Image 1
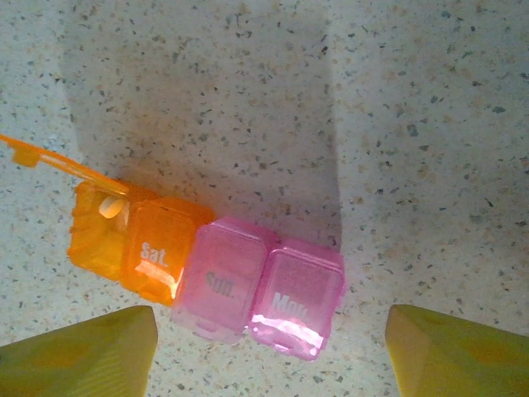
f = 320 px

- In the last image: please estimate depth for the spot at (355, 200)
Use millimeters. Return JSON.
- {"value_mm": 128}
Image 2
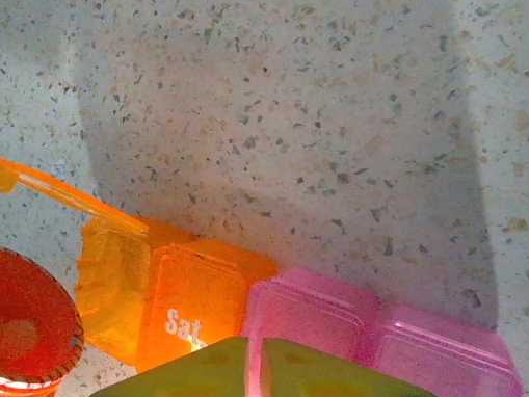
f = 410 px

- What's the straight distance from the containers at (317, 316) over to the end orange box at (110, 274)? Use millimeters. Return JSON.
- {"value_mm": 69}
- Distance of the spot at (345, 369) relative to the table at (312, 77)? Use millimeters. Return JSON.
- {"value_mm": 73}
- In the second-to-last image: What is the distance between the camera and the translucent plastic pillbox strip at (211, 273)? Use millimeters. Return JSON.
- {"value_mm": 118}
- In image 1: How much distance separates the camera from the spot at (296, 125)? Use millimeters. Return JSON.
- {"value_mm": 129}
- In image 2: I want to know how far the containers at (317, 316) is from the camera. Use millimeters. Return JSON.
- {"value_mm": 88}
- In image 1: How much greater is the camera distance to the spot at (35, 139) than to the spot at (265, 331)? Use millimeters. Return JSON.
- {"value_mm": 41}
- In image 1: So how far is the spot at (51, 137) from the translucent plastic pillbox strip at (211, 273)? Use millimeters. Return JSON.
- {"value_mm": 112}
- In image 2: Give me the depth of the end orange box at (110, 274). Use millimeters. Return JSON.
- {"value_mm": 124}
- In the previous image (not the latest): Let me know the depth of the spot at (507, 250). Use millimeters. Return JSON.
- {"value_mm": 118}
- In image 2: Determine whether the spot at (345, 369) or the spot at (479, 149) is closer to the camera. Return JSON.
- {"value": "spot at (345, 369)"}
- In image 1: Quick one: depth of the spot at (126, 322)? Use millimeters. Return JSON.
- {"value_mm": 78}
